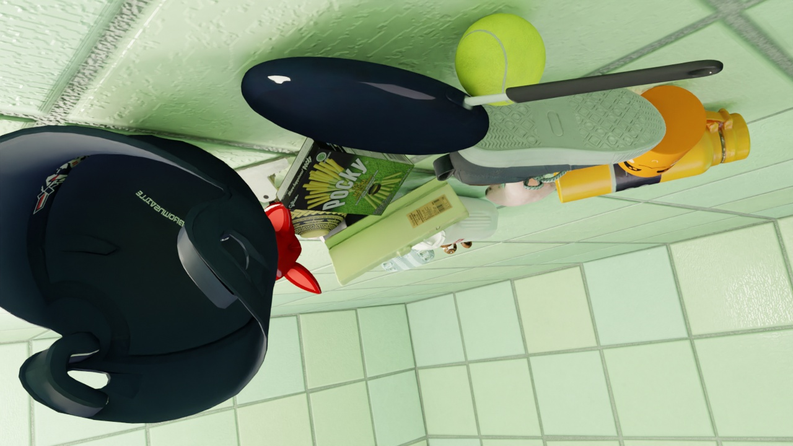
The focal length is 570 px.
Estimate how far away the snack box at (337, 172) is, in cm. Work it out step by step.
Edge pixels: (288, 170), (397, 191)
Physical size across the view ≈ 12.7 cm
Size in the image = √((397 - 288)² + (191 - 170)²) = 111 px
Depth = focal length · physical size / size in the image = 570 · 12.7 / 111 = 65.2 cm
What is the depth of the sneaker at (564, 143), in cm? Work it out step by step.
Edge pixels: (433, 162), (665, 131)
Physical size across the view ≈ 23.7 cm
Size in the image = √((665 - 433)² + (162 - 131)²) = 234 px
Depth = focal length · physical size / size in the image = 570 · 23.7 / 234 = 57.7 cm
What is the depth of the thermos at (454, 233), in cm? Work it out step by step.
Edge pixels: (413, 245), (497, 229)
Physical size across the view ≈ 13.7 cm
Size in the image = √((497 - 413)² + (245 - 229)²) = 86 px
Depth = focal length · physical size / size in the image = 570 · 13.7 / 86 = 90.8 cm
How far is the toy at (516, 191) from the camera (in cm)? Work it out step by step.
Edge pixels: (485, 198), (555, 186)
Physical size across the view ≈ 10.6 cm
Size in the image = √((555 - 485)² + (198 - 186)²) = 71 px
Depth = focal length · physical size / size in the image = 570 · 10.6 / 71 = 85.1 cm
